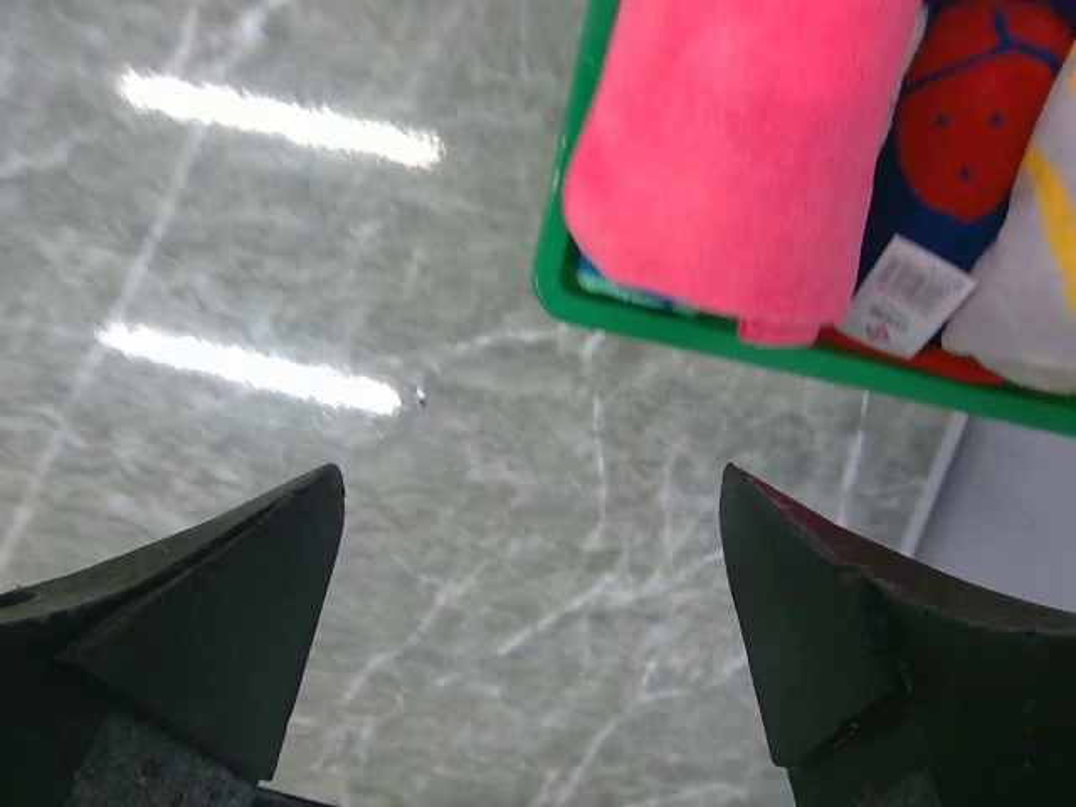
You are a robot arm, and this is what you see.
Does the small white tag have a width larger than 7.6cm?
a) No
b) Yes
Answer: a)
how far the pink towel seen at (723, 167) from the small white tag seen at (913, 290)
a) 16.0cm
b) 2.9cm
c) 5.2cm
d) 9.1cm
Answer: d)
